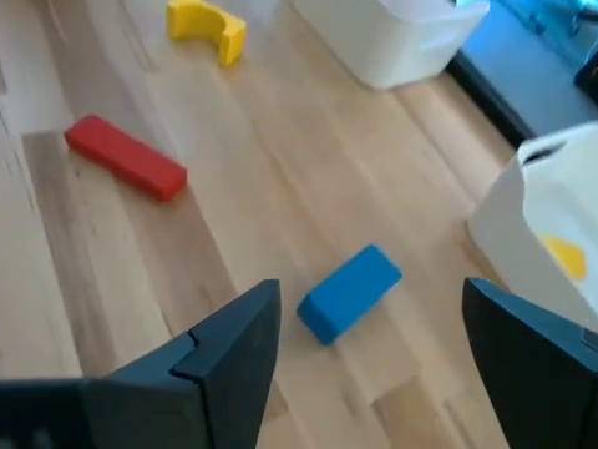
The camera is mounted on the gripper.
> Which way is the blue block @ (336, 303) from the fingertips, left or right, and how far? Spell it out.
One centimetre left
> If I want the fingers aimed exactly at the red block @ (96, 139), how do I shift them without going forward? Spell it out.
Seventeen centimetres left and two centimetres up
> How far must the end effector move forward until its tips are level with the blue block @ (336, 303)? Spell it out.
Eleven centimetres
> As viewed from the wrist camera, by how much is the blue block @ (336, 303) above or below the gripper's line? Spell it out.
Seven centimetres down
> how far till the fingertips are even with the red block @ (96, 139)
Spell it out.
Seventeen centimetres
